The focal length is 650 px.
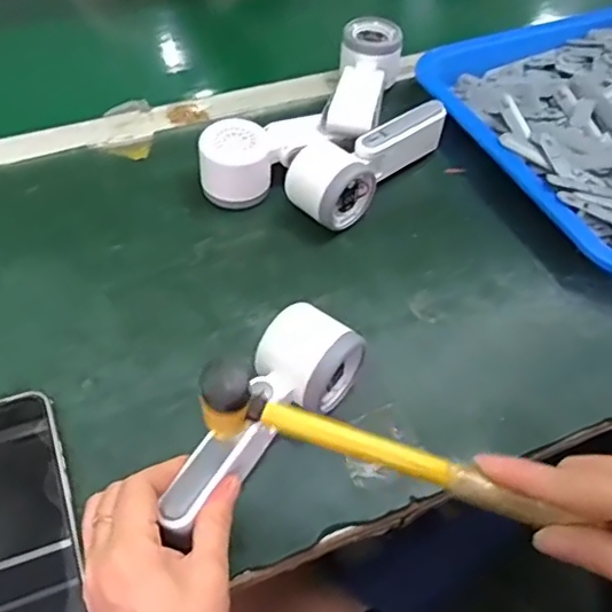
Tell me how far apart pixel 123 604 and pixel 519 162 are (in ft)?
1.464

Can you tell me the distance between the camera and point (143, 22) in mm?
1432

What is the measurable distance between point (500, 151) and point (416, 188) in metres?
0.078

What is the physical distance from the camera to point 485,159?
592 millimetres

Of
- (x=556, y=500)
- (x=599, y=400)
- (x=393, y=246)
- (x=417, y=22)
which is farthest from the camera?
(x=417, y=22)

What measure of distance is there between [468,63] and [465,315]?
12.53 inches

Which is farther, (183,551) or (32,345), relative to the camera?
(32,345)

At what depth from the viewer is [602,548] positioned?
295mm

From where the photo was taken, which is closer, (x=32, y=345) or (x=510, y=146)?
(x=32, y=345)

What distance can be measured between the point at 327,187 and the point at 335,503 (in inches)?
9.44

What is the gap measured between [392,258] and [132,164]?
0.248 metres

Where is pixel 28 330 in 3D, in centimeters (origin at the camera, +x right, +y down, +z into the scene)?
(-20.3, 1.8, 47.5)

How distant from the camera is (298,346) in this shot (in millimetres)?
415

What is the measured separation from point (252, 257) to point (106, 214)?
131 millimetres

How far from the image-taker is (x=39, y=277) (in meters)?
0.506

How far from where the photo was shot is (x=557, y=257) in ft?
1.714

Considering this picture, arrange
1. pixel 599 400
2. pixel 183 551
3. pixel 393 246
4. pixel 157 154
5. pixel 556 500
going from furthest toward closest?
pixel 157 154 > pixel 393 246 > pixel 599 400 > pixel 183 551 > pixel 556 500

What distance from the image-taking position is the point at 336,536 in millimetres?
388

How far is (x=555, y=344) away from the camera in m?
0.472

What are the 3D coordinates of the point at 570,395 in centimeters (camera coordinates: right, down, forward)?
(18.1, 6.2, 44.7)

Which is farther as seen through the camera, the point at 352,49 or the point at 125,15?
the point at 125,15

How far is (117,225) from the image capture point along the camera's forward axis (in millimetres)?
535

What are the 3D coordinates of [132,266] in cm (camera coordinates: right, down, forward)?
(-13.6, -3.1, 51.0)
